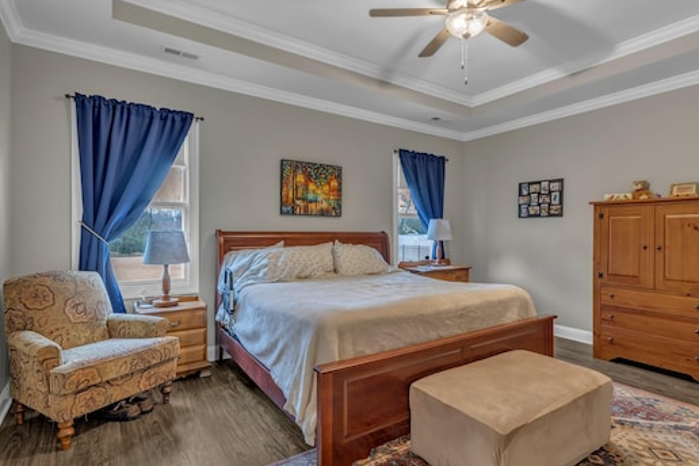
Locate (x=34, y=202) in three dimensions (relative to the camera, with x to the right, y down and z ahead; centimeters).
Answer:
(-242, -24, 327)

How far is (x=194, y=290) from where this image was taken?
386 centimetres

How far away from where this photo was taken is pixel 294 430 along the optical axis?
2551mm

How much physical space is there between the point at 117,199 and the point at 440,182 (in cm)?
382

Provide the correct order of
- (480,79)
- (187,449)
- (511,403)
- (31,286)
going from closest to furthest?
1. (511,403)
2. (187,449)
3. (31,286)
4. (480,79)

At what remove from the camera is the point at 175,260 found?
333 centimetres

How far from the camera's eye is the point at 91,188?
3.36 meters

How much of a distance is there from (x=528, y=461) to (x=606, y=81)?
143 inches

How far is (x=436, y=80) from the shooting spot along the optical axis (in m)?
4.38

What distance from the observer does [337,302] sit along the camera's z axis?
2.47 m

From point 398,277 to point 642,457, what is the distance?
89.1 inches

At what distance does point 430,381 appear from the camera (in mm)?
2142

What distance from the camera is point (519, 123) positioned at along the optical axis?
500cm

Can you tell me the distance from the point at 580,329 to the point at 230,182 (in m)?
4.15

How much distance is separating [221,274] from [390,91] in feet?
8.48

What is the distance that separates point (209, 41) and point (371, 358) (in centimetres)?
278

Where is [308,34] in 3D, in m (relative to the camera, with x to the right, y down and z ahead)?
(-0.34, -1.71, 3.48)

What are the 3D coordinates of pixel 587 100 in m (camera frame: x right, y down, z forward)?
(2.64, -1.46, 4.22)

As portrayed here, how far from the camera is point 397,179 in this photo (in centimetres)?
517

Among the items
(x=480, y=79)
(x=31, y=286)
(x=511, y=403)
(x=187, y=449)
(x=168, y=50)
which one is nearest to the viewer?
(x=511, y=403)

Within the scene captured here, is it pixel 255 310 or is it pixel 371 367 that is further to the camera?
pixel 255 310

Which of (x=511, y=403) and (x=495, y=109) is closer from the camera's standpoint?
(x=511, y=403)

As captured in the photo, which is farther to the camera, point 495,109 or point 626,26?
point 495,109
